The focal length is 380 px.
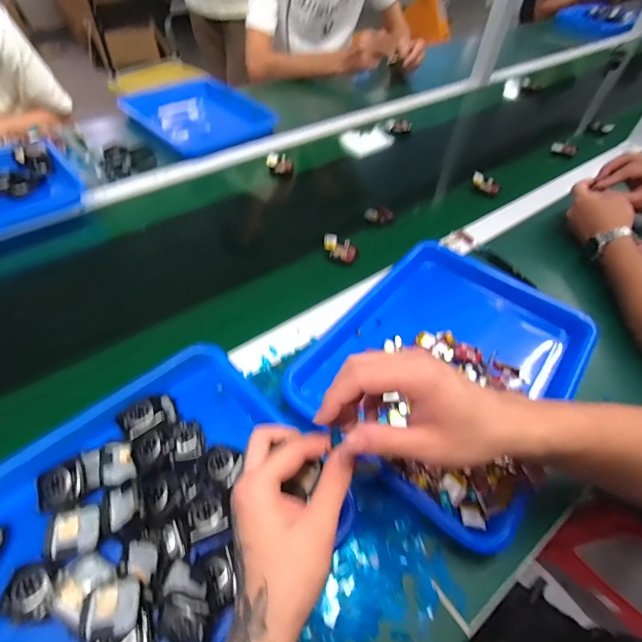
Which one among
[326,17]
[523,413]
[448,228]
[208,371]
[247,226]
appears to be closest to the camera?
[523,413]

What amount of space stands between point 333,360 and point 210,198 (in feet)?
4.590

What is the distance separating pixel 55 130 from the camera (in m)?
0.723

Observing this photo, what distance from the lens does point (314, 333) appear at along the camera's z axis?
1.566ft

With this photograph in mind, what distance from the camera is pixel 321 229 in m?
1.654

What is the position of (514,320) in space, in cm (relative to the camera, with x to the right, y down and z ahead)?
(26.1, -0.1, 52.3)

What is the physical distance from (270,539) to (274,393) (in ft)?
0.673

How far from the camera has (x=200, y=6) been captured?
1211 millimetres

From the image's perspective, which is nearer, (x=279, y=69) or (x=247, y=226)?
(x=279, y=69)

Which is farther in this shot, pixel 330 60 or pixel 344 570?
pixel 330 60

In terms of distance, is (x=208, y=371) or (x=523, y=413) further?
(x=208, y=371)

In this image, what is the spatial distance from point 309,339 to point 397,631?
11.37 inches

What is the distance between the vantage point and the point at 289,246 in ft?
5.738

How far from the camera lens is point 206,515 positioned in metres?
0.329

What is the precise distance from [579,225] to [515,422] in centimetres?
47.9

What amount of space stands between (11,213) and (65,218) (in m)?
0.074

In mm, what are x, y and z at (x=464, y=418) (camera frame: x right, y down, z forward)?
(90, 61, 243)

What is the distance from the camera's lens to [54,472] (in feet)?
1.085

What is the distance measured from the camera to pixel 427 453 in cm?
25.0

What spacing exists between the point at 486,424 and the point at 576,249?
0.462 meters

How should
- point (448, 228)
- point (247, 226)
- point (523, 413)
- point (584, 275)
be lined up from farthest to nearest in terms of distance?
point (247, 226), point (448, 228), point (584, 275), point (523, 413)

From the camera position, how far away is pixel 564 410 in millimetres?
288

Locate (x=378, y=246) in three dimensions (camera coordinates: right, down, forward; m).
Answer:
(0.219, -0.286, 1.456)
